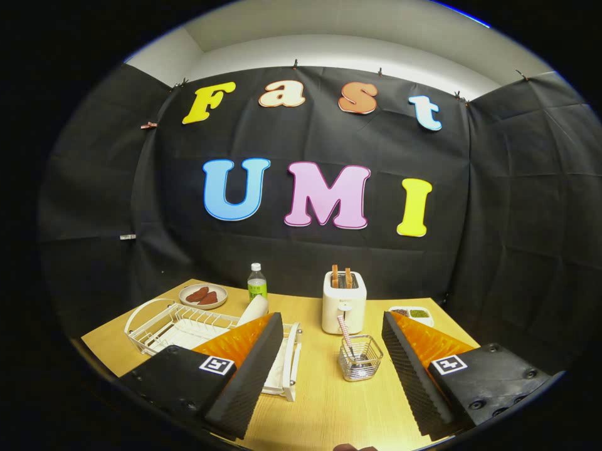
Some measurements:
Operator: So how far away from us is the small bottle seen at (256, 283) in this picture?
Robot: 61.7 centimeters
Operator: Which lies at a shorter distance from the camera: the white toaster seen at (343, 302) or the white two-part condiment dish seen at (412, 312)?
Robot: the white toaster
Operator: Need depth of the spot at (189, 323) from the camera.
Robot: 51.2 centimeters
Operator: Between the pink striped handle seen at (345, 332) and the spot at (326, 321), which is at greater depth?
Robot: the spot at (326, 321)
